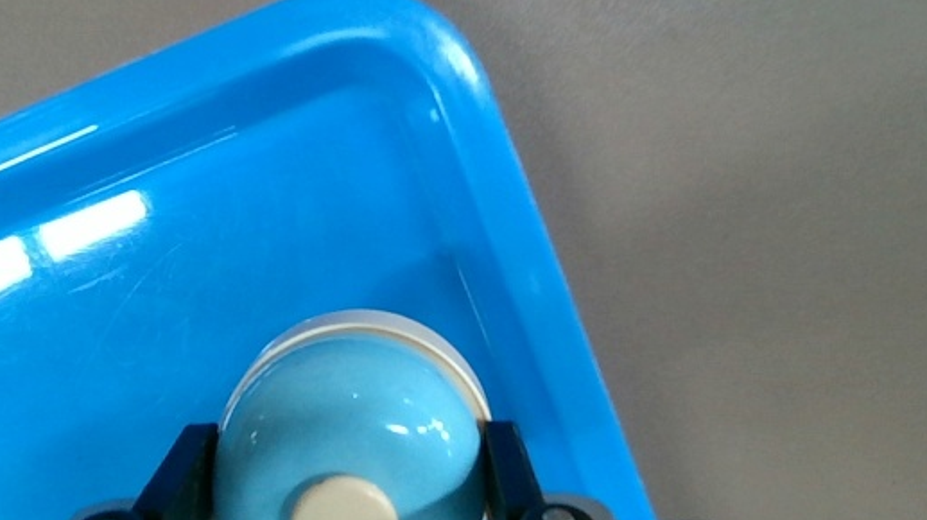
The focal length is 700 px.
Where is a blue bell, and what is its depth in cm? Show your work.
Position in the image: (346, 467)
Edge pixels: (216, 468), (481, 468)
Size in pixels = 481 - 216 = 265 px
Actual size ≈ 5.2 cm
Depth = focal length * actual size / size in pixels = 700 * 5.2 / 265 = 13.7 cm
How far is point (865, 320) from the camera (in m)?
0.208
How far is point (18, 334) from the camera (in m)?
0.213
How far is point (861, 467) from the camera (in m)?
0.213
